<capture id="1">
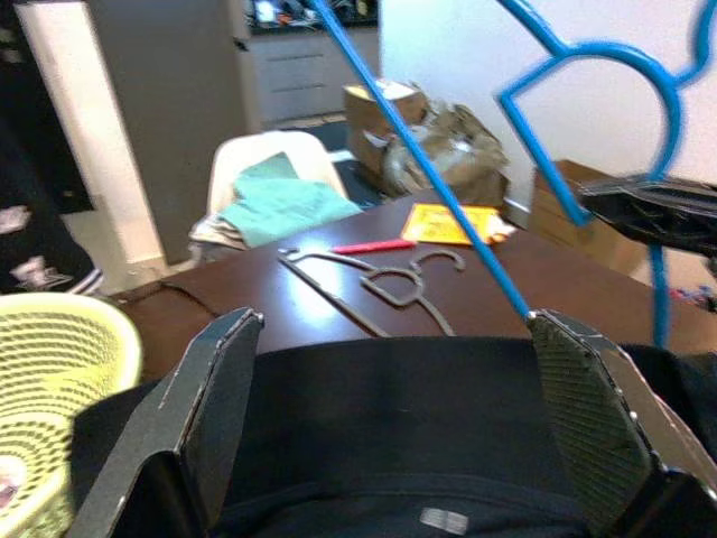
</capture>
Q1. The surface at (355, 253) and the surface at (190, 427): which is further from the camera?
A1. surface at (355, 253)

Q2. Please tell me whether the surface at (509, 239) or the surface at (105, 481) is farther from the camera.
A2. surface at (509, 239)

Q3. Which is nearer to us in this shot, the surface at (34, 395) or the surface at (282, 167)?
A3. surface at (34, 395)

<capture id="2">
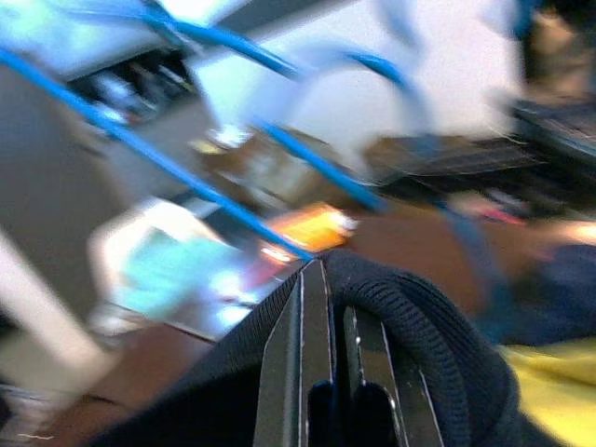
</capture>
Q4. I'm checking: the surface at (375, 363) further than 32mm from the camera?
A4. yes

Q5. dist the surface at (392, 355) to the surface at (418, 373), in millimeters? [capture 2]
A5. 5

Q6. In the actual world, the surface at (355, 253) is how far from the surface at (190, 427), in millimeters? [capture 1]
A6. 588

